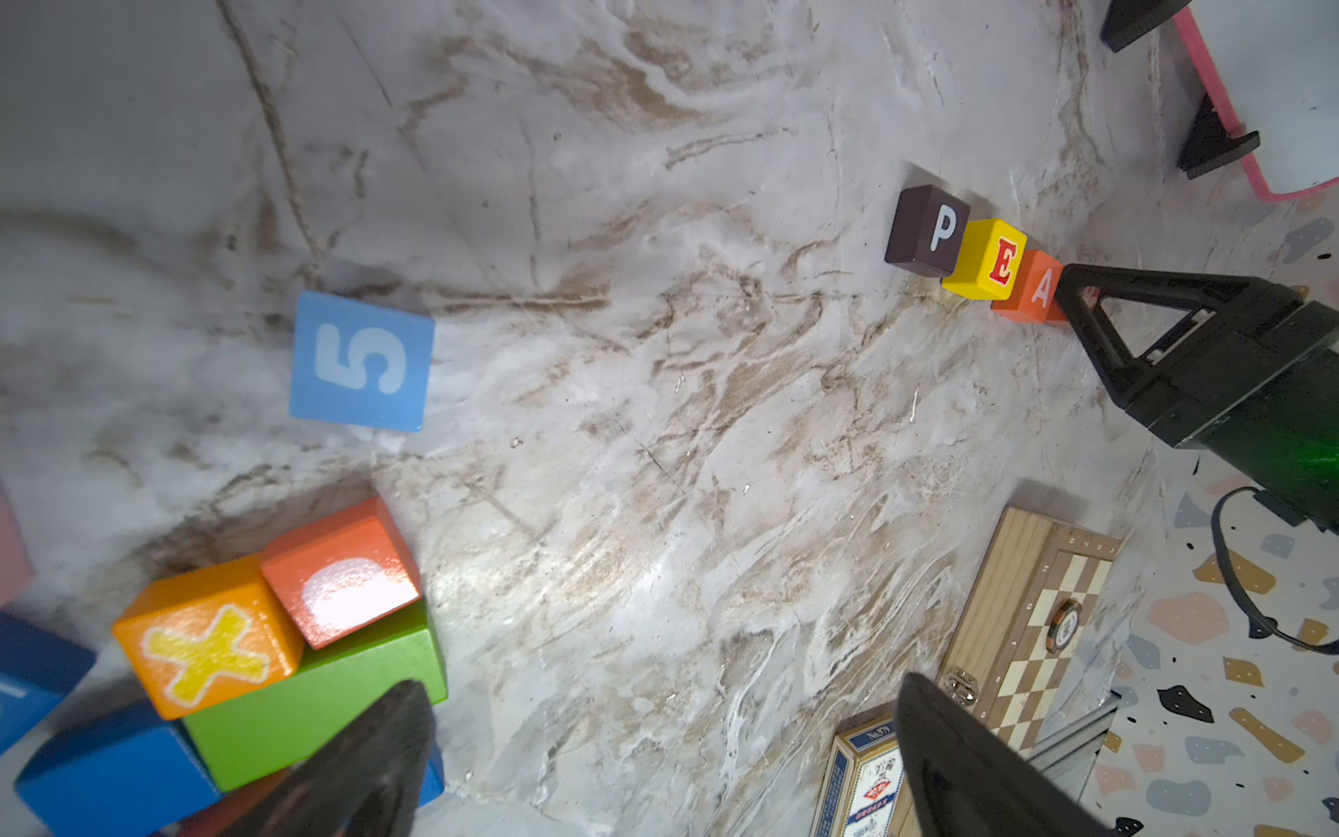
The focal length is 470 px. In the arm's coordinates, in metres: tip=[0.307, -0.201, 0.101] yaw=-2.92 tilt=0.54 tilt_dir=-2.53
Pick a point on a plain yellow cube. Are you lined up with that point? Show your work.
Plain yellow cube: at (983, 277)
Going straight down, the gripper lands at: (544, 524)
Offset right in the image ≈ 0.205 m
Offset up in the image ≈ 0.082 m
Image right, in the arm's axes = (cos(yaw), sin(yaw)) = (cos(-2.92), sin(-2.92)) = (-0.976, -0.220)
Image up, in the arm's axes = (-sin(yaw), cos(yaw)) = (0.220, -0.976)
Move = offset right · image right + offset up · image up = 0.205 · (-0.976, -0.220) + 0.082 · (0.220, -0.976) = (-0.182, -0.125) m
New position = tip + move = (0.307, -0.201) + (-0.182, -0.125) = (0.125, -0.326) m
Distance to move = √((-0.182)² + (-0.125)²) = 0.221 m
Lined up (within 0.02 m)? 0.221 ≥ 0.02, so no
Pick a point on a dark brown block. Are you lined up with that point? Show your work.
Dark brown block: at (932, 213)
Going straight down, the gripper lands at: (544, 524)
Offset right in the image ≈ 0.167 m
Offset up in the image ≈ 0.106 m
Image right, in the arm's axes = (cos(yaw), sin(yaw)) = (cos(-2.92), sin(-2.92)) = (-0.976, -0.220)
Image up, in the arm's axes = (-sin(yaw), cos(yaw)) = (0.220, -0.976)
Move = offset right · image right + offset up · image up = 0.167 · (-0.976, -0.220) + 0.106 · (0.220, -0.976) = (-0.140, -0.140) m
New position = tip + move = (0.307, -0.201) + (-0.140, -0.140) = (0.167, -0.341) m
Distance to move = √((-0.140)² + (-0.140)²) = 0.198 m
Lined up (within 0.02 m)? 0.198 ≥ 0.02, so no
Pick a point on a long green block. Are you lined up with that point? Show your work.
Long green block: at (258, 734)
Going straight down, the gripper lands at: (544, 524)
Offset right in the image ≈ -0.086 m
Offset up in the image ≈ -0.034 m
Image right, in the arm's axes = (cos(yaw), sin(yaw)) = (cos(-2.92), sin(-2.92)) = (-0.976, -0.220)
Image up, in the arm's axes = (-sin(yaw), cos(yaw)) = (0.220, -0.976)
Move = offset right · image right + offset up · image up = -0.086 · (-0.976, -0.220) + (-0.034) · (0.220, -0.976) = (0.076, 0.052) m
New position = tip + move = (0.307, -0.201) + (0.076, 0.052) = (0.383, -0.149) m
Distance to move = √(0.076² + 0.052²) = 0.092 m
Lined up (within 0.02 m)? 0.092 ≥ 0.02, so no
